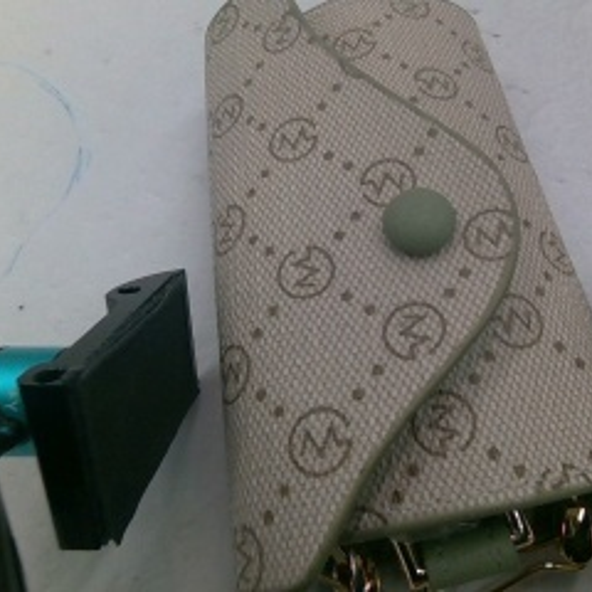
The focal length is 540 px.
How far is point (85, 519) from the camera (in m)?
0.064
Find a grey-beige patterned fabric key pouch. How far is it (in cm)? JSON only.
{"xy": [440, 445], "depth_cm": 6.7}
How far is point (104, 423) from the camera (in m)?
0.064
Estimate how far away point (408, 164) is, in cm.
8.0
